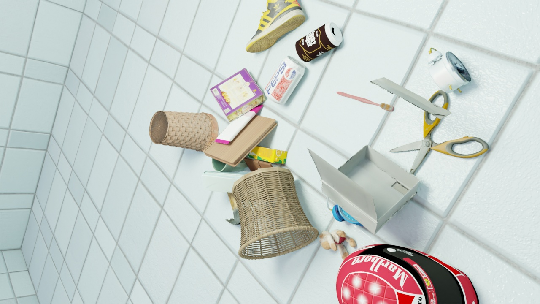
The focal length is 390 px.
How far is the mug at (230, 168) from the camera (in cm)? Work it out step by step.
Opposite edges: (212, 165), (247, 166)
Actual size: about 11.9 cm
Size in the image = sqrt((247 - 212)^2 + (166 - 165)^2) = 35 px
Distance = focal length * actual size / size in the image = 390 * 11.9 / 35 = 132.6 cm
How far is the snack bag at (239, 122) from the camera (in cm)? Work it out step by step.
Opposite edges: (260, 104), (222, 144)
Actual size: about 18.2 cm
Size in the image = sqrt((260 - 222)^2 + (144 - 104)^2) = 55 px
Distance = focal length * actual size / size in the image = 390 * 18.2 / 55 = 129.1 cm
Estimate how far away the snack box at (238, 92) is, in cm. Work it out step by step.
Opposite edges: (219, 106), (257, 83)
Actual size: about 14.8 cm
Size in the image = sqrt((257 - 219)^2 + (106 - 83)^2) = 44 px
Distance = focal length * actual size / size in the image = 390 * 14.8 / 44 = 131.2 cm
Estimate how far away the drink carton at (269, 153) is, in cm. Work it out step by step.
Opposite edges: (249, 152), (286, 159)
Actual size: about 11.8 cm
Size in the image = sqrt((286 - 249)^2 + (159 - 152)^2) = 38 px
Distance = focal length * actual size / size in the image = 390 * 11.8 / 38 = 121.1 cm
